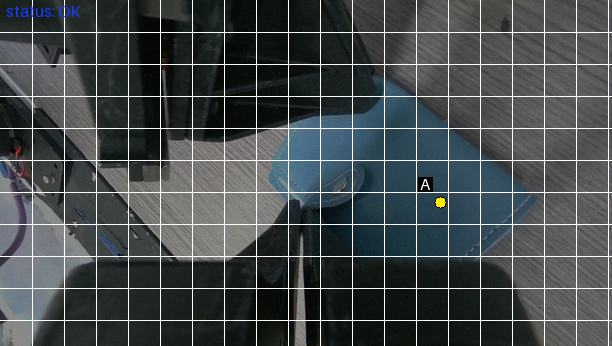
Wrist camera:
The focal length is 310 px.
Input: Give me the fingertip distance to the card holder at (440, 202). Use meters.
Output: 0.062 m
